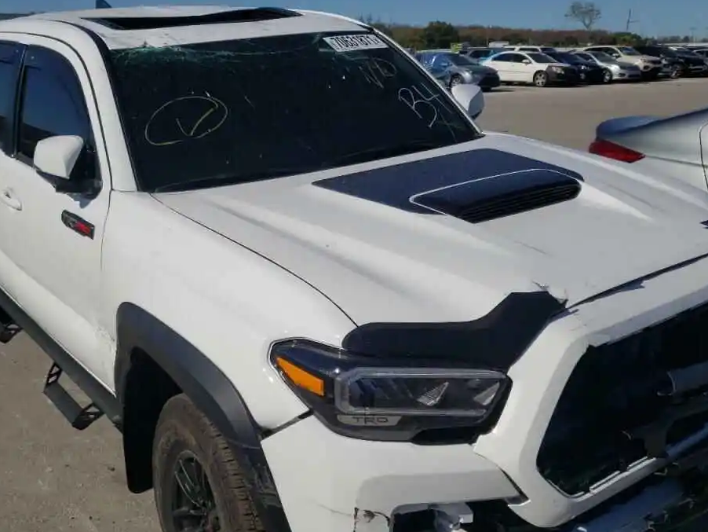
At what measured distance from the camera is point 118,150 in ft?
10.6

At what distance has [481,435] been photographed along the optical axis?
2208mm

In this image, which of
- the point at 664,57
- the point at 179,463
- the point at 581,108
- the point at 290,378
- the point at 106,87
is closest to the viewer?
the point at 290,378

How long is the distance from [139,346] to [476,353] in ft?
3.79

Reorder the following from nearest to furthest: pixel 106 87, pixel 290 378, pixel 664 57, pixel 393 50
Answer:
pixel 290 378 → pixel 106 87 → pixel 393 50 → pixel 664 57

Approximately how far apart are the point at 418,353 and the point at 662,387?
726 millimetres

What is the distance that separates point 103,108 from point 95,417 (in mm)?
1463

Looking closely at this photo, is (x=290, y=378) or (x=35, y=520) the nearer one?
(x=290, y=378)

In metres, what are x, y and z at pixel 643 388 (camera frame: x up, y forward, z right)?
(-0.33, 2.42, 0.78)

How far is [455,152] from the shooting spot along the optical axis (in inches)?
146

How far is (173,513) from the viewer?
2.89 meters

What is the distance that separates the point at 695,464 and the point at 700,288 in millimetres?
499

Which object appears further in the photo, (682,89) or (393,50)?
(682,89)

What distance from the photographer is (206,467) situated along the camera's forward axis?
2556 millimetres

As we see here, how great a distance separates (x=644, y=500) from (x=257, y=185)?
5.57 ft

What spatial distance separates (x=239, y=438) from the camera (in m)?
2.35

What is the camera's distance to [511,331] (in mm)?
2248

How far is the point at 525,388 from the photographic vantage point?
220 cm

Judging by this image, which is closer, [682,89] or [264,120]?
[264,120]

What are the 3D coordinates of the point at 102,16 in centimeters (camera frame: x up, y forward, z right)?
(116, 410, -117)

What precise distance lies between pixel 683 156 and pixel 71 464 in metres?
4.11

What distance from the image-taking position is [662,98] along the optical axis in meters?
27.2

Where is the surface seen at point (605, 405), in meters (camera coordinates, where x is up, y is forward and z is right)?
(-0.37, 2.35, 0.66)
